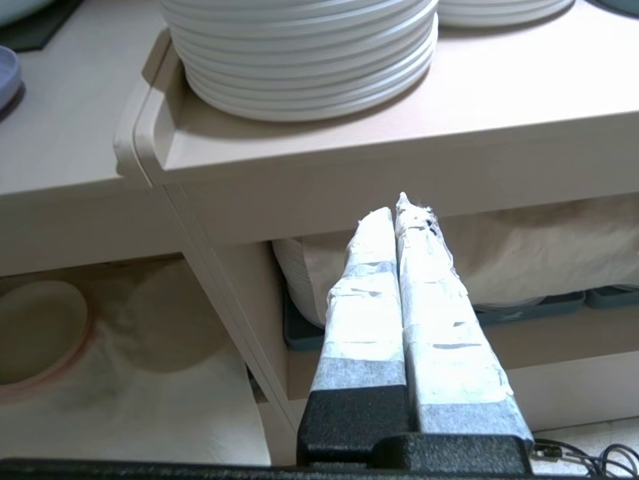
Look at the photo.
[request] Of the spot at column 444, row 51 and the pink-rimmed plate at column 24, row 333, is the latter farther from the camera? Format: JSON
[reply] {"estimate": true}
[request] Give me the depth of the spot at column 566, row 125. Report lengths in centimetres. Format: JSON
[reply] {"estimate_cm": 31.7}
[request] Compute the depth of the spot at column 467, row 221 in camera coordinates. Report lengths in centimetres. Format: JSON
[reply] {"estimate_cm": 57.5}
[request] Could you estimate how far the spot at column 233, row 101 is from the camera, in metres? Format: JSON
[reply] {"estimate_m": 0.344}
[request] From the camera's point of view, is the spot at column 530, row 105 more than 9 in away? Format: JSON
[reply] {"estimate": true}
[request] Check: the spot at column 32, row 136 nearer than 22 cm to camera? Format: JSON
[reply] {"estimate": false}
